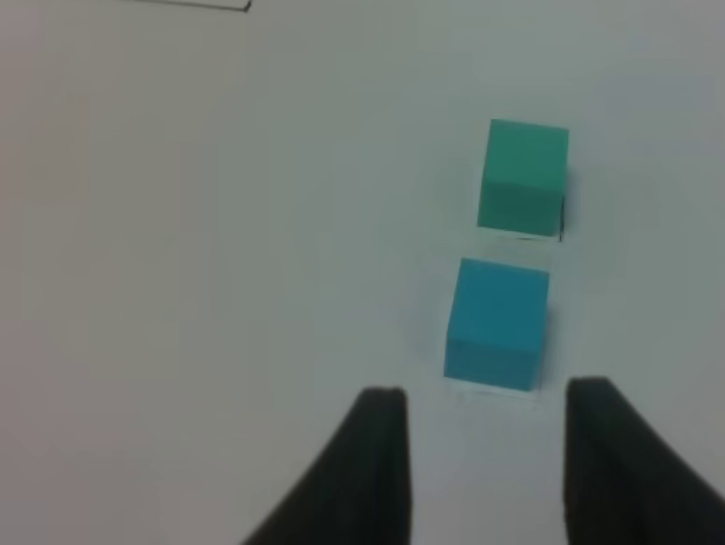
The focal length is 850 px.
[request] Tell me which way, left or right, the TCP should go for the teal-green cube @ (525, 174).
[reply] Right
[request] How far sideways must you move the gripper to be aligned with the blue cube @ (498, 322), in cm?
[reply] 2.5 centimetres right
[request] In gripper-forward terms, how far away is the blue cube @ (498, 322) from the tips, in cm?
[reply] 21.7 centimetres
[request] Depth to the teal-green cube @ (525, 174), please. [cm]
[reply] 41.4 centimetres
